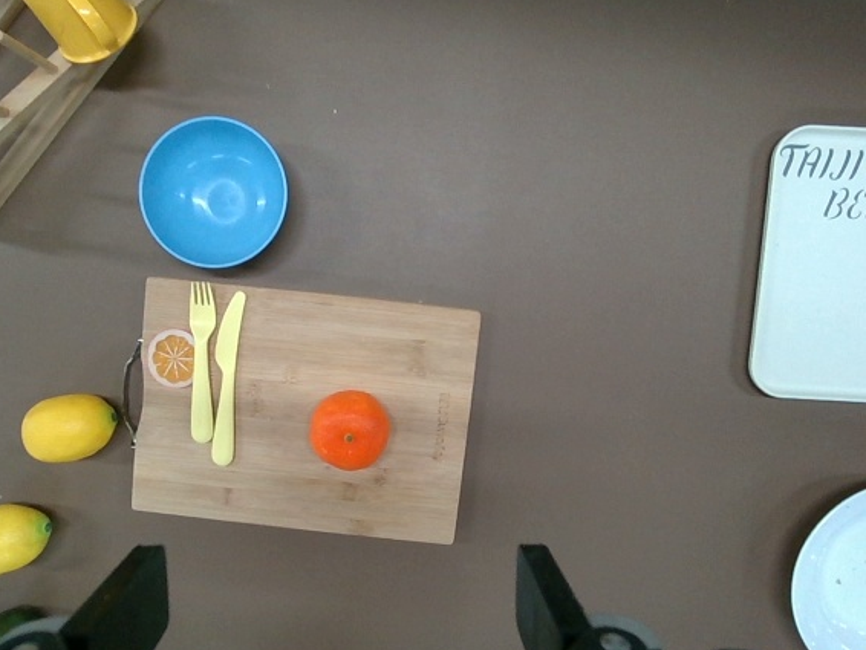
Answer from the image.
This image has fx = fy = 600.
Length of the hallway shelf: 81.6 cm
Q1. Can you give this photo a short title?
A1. Fruit and tableware from above

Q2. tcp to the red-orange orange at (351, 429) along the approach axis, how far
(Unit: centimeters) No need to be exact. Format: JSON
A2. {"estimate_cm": 35}

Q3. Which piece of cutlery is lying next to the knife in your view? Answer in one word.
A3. Fork

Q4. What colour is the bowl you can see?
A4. Bright blue

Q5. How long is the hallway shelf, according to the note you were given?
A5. The hallway shelf is 81.6 cm long.

